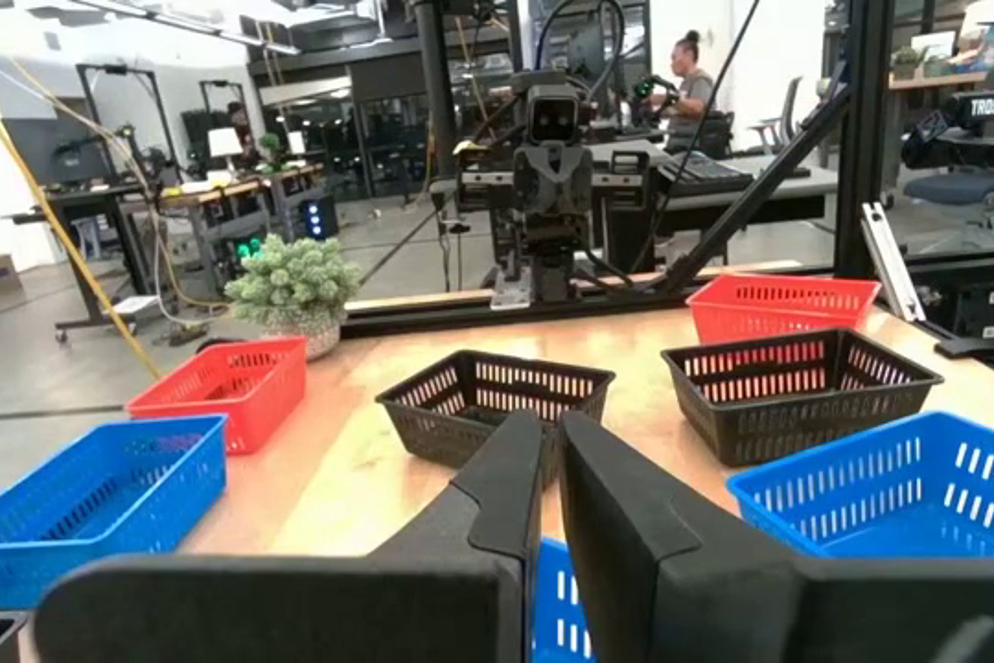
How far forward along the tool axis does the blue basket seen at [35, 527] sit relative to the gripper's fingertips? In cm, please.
Around 23.4 cm.
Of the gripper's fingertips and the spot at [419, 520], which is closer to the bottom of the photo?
The spot at [419, 520].
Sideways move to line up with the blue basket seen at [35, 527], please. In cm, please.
Left: 31.8 cm.
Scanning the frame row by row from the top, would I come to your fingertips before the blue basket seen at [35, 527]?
Yes.
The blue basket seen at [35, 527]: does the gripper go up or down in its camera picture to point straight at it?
Down.
